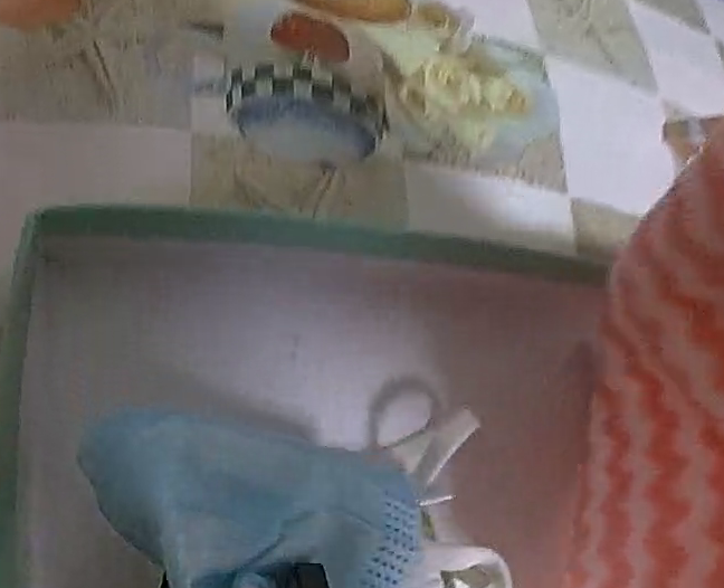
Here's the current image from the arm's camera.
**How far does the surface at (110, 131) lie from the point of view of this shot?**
approximately 17.9 cm

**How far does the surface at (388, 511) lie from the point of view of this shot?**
approximately 13.5 cm

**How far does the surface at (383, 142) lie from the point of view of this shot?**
approximately 21.1 cm

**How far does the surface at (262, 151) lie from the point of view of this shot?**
approximately 19.4 cm

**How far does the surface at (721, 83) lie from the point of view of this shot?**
approximately 30.8 cm

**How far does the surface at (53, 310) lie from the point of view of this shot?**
approximately 15.5 cm

